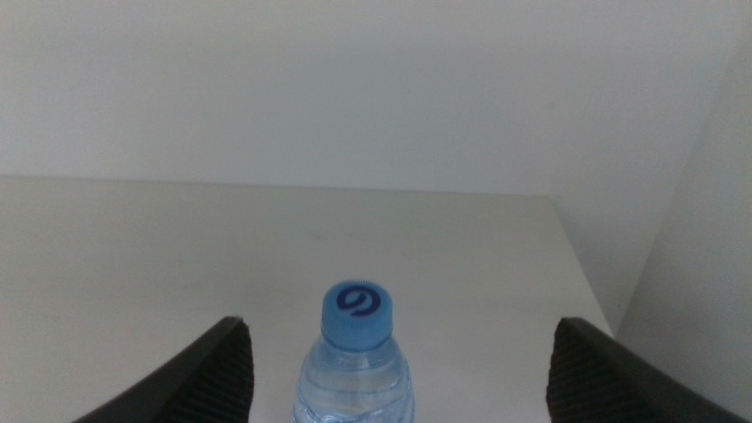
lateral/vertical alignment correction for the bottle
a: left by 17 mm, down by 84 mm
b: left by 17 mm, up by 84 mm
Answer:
a
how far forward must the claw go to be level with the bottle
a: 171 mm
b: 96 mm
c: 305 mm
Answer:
b
